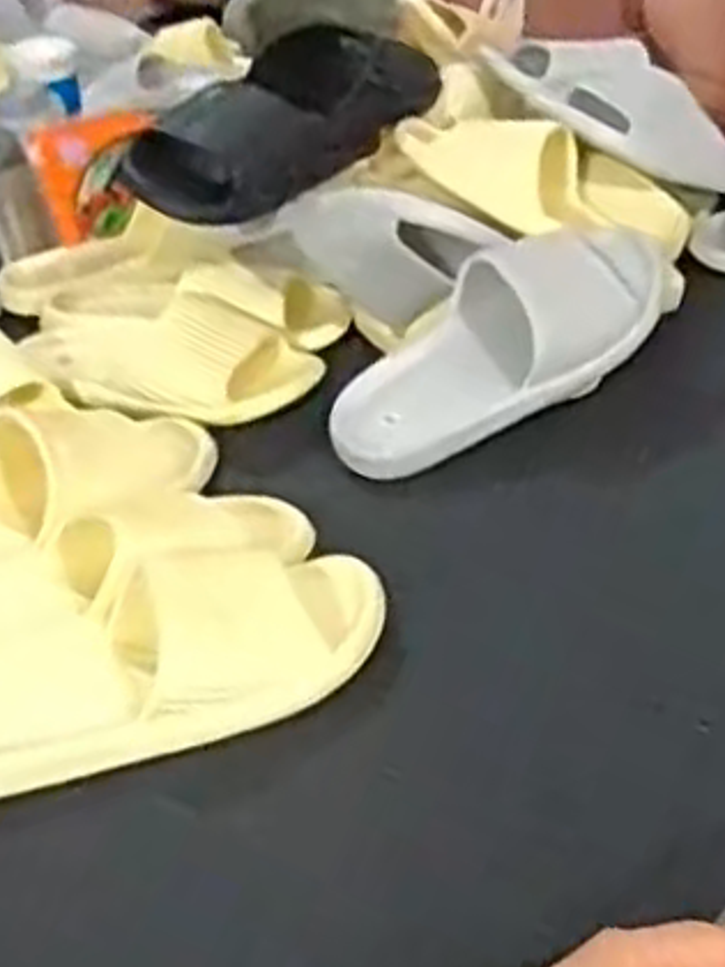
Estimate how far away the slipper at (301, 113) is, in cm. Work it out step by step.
Edges: (156, 212), (415, 47)
True size across the view: about 24.0 cm
Size in the image = sqrt((415 - 156)^2 + (212 - 47)^2) = 307 px
Focal length: about 1330 px
Distance from the camera = focal length * true size / size in the image = 1330 * 24.0 / 307 = 104.0 cm
